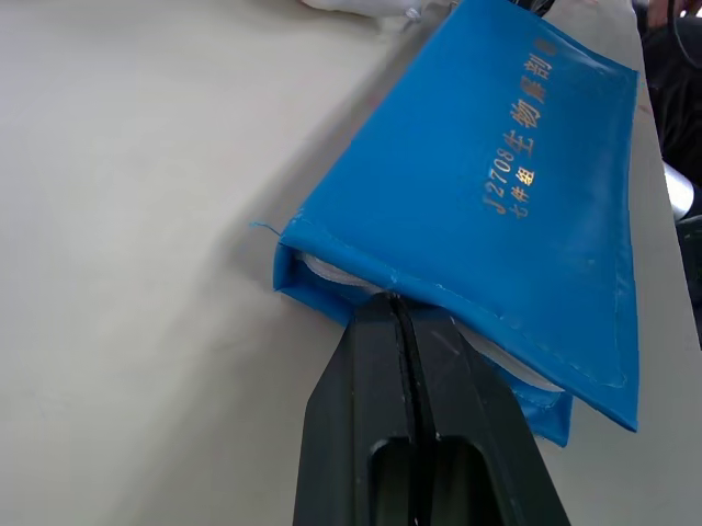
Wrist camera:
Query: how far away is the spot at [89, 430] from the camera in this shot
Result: About 8.3 cm from the camera.
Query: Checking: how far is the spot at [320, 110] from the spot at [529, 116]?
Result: That's roughly 7.2 cm.
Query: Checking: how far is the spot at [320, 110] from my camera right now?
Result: The spot at [320, 110] sits about 15.3 cm away.
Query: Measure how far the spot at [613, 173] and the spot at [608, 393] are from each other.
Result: It's about 8.5 cm.
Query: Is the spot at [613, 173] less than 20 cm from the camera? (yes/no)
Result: yes
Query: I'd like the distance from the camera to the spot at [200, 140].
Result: The spot at [200, 140] sits about 12.9 cm away.
